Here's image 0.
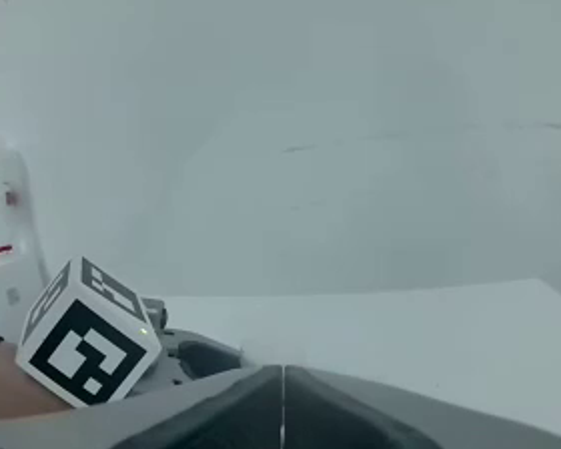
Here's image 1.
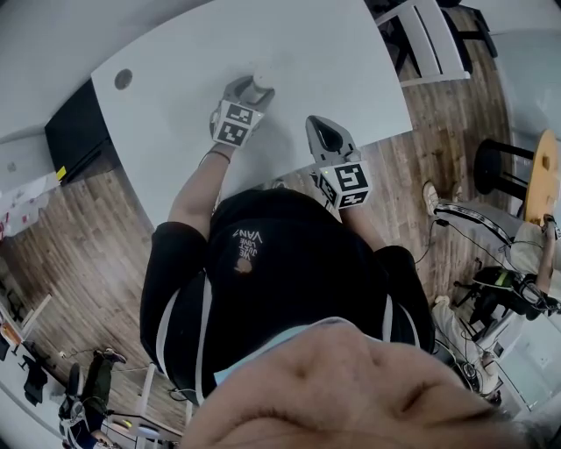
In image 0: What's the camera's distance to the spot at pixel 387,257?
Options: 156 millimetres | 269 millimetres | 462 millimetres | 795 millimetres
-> 795 millimetres
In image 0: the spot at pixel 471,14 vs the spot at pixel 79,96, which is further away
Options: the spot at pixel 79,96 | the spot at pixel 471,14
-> the spot at pixel 79,96
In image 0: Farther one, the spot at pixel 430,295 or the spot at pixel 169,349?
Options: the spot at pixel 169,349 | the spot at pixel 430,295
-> the spot at pixel 430,295
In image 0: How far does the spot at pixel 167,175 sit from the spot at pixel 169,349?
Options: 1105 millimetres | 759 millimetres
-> 759 millimetres
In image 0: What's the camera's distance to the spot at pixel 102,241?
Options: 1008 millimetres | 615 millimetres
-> 1008 millimetres
